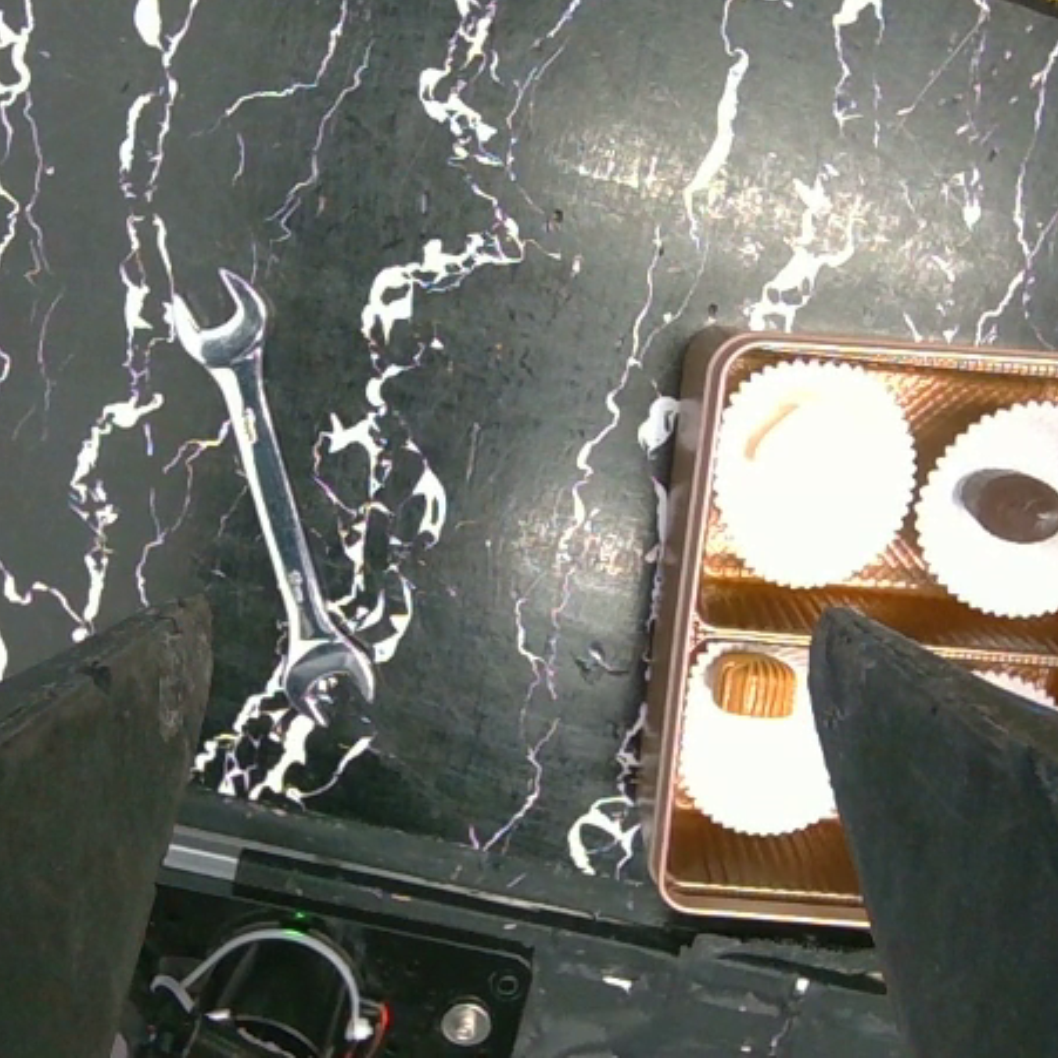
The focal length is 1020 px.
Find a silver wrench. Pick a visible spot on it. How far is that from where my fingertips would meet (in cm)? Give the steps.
Where the fingertips would meet: at (505, 625), depth ~ 14.9 cm
Silver wrench: at (322, 653), depth ~ 39.3 cm
Forward = object depth - fingertip depth = 39.3 - 14.9 = 24.4 cm
Right of the fingertips ~ -7.4 cm
Down from the fingertips ~ 4.0 cm
Distance = sqrt(forward**2 + right**2 + down**2) = sqrt(24.4**2 + (-7.4)**2 + 4.0**2) = 25.8 cm
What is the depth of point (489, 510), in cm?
38.0
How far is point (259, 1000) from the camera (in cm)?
37.6
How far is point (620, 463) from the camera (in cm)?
37.5
